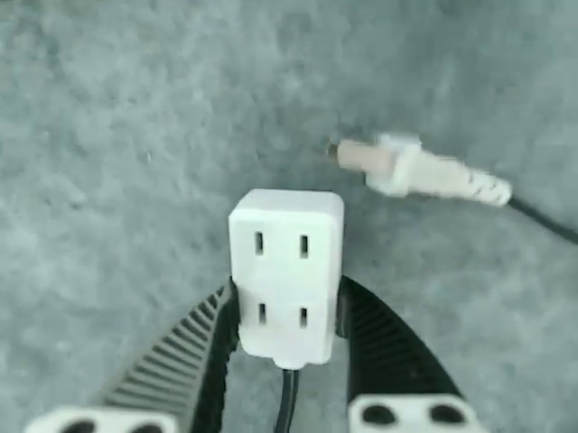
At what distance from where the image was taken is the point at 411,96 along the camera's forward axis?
117 mm

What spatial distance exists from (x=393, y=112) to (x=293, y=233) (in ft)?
0.158

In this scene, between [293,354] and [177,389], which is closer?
[177,389]

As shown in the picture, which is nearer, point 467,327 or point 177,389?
point 177,389

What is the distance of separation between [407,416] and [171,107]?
0.098 meters

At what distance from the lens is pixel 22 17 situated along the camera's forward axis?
0.111 meters

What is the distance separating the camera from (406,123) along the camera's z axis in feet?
0.393

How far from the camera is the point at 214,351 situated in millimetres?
95

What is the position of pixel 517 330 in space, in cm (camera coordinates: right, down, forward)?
(8.5, 4.2, 14.8)

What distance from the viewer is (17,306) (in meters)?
0.147

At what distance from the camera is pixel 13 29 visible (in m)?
0.112

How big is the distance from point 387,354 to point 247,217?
4.5 centimetres

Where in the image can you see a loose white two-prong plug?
[425,172]

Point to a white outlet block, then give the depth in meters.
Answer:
(288, 244), 0.103 meters

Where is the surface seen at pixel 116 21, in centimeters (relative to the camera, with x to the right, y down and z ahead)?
(-4.4, -5.2, 11.0)

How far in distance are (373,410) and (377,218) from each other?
67mm

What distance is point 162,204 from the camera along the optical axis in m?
0.128

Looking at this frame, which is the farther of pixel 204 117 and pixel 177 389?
pixel 204 117

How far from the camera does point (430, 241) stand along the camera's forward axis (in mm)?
134
